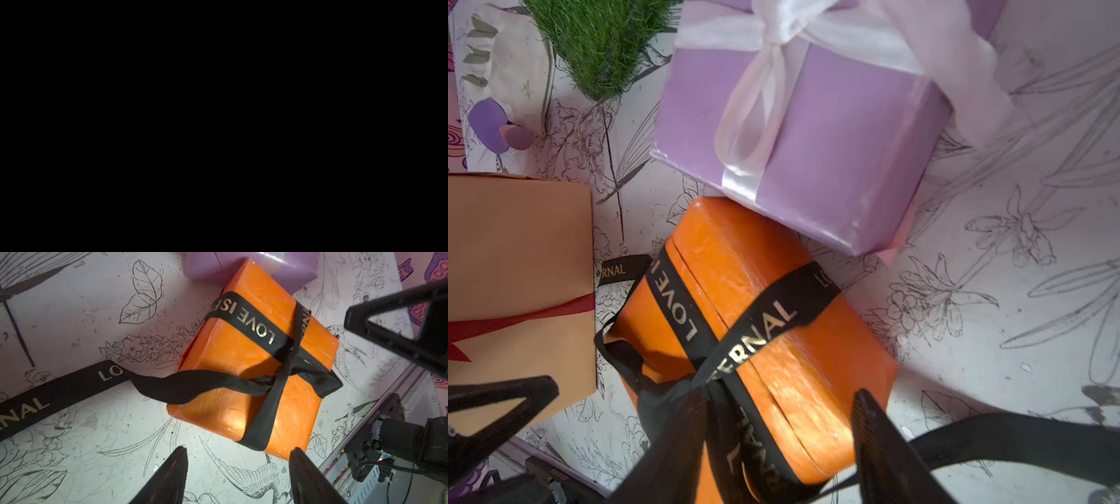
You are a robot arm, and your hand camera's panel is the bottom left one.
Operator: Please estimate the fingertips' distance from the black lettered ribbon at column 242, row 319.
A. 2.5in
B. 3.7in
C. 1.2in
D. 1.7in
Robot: B.
